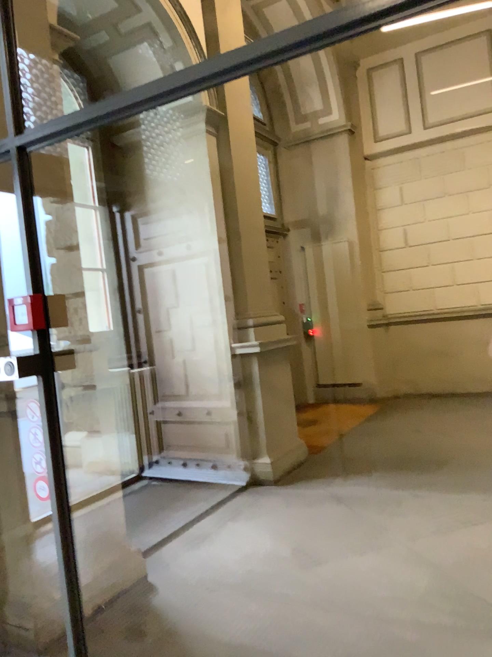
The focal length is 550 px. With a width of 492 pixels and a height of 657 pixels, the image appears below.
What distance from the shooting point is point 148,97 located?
1.81 m

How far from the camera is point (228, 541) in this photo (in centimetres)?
385

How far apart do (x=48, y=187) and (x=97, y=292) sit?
699 mm

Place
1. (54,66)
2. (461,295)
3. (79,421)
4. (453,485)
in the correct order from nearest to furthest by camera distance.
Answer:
(461,295) → (79,421) → (54,66) → (453,485)

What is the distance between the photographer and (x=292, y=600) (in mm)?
2980

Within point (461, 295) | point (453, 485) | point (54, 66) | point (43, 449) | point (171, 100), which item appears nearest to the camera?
point (461, 295)

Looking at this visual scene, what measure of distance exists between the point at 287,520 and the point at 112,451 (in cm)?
151

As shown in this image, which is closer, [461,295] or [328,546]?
[461,295]

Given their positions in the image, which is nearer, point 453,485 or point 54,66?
point 54,66

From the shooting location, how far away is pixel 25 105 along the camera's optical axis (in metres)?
2.21

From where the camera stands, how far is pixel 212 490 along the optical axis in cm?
488

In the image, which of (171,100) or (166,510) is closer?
(171,100)

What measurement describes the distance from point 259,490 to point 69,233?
274 centimetres

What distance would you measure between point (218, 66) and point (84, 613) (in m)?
2.81

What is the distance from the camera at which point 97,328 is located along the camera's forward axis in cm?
335

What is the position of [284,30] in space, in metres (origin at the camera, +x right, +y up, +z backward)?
(0.11, 0.85, -1.57)

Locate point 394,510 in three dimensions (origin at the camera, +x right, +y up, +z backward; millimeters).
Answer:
(1098, -1367, -4059)

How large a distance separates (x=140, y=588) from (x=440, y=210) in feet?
9.45

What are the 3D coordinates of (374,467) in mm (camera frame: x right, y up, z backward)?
(1161, -1281, -4984)

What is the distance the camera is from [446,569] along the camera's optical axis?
3.13m

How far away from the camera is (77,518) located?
305 centimetres

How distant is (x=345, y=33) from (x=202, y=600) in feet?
9.43

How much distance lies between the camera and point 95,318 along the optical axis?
11.1 feet
